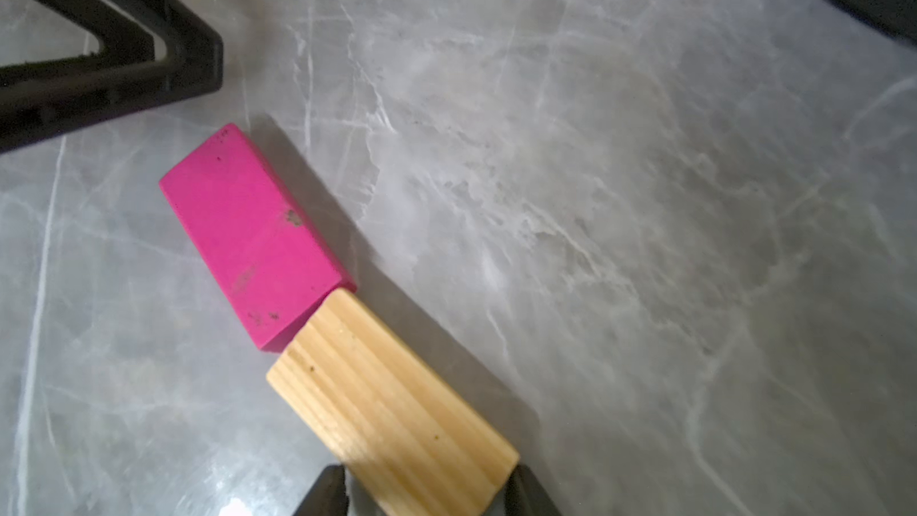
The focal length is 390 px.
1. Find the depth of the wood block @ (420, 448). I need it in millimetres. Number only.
89
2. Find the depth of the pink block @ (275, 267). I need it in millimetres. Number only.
103
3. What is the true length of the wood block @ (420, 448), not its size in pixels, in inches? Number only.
2.3
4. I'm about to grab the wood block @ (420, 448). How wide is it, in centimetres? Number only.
2.9
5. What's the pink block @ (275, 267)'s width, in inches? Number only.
1.2
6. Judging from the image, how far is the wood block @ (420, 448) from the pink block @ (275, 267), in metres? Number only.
0.057
